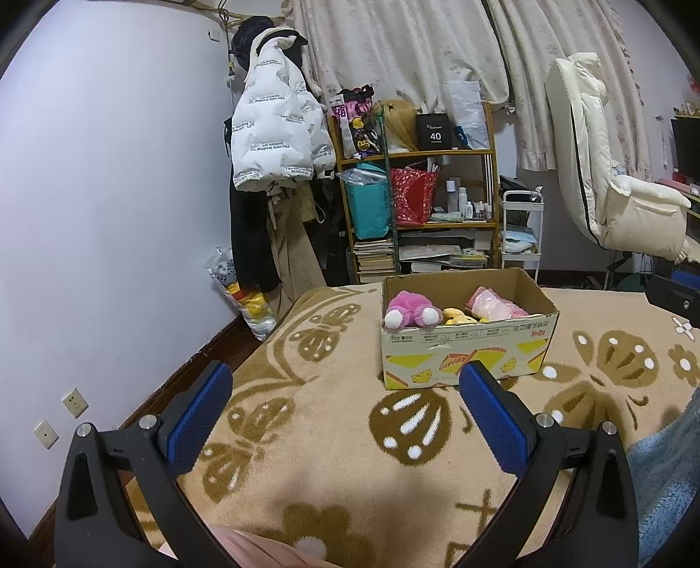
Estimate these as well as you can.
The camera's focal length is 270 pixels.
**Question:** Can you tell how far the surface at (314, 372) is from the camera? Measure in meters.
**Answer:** ~0.436 m.

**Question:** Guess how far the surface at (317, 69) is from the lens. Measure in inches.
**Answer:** ~41.5 in.

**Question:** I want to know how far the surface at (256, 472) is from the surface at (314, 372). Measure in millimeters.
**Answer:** ~207 mm.

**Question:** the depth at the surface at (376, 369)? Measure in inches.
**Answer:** ~15.8 in.

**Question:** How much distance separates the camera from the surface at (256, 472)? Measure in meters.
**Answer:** ~0.252 m.

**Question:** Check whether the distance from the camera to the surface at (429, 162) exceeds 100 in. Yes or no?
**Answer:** No.

